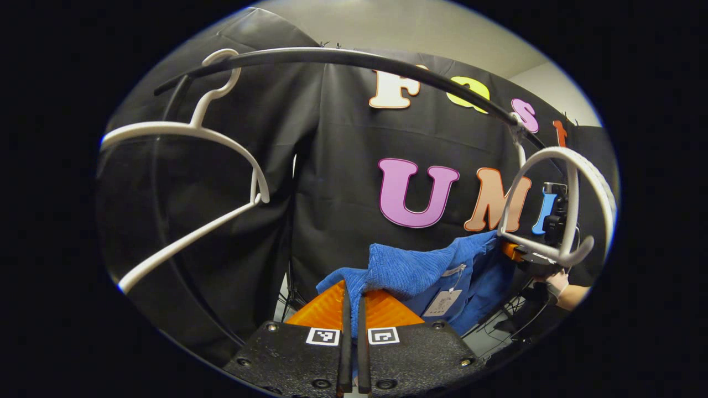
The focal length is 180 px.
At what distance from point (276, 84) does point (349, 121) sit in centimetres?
35.0

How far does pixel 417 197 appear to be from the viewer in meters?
0.659

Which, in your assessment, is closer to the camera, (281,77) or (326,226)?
(281,77)

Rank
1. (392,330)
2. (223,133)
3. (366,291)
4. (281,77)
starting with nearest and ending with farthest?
(392,330)
(366,291)
(223,133)
(281,77)

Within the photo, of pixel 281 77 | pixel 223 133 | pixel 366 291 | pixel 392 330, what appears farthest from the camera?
pixel 281 77

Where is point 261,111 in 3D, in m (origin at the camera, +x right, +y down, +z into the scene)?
(-0.297, -0.335, 0.445)

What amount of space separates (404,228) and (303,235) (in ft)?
1.456

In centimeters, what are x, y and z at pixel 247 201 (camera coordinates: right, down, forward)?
(-33.1, -0.3, 48.2)

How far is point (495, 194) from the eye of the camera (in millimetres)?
530

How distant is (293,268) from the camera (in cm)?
86.9

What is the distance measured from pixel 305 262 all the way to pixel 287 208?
1.110ft

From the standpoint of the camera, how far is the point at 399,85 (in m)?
0.582

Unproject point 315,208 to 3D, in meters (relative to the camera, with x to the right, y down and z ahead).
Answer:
(-0.163, 0.030, 0.743)

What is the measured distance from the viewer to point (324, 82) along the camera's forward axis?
0.644 metres

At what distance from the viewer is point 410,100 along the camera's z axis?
1.934 ft

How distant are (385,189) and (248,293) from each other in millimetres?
698

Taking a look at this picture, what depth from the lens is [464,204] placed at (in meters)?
0.606

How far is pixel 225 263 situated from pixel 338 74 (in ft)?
3.209

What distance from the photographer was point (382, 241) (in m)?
0.730

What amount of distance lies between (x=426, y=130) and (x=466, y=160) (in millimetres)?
205

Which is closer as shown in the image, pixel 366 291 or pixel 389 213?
pixel 366 291

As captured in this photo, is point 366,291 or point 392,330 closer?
point 392,330

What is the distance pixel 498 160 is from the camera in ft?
1.752
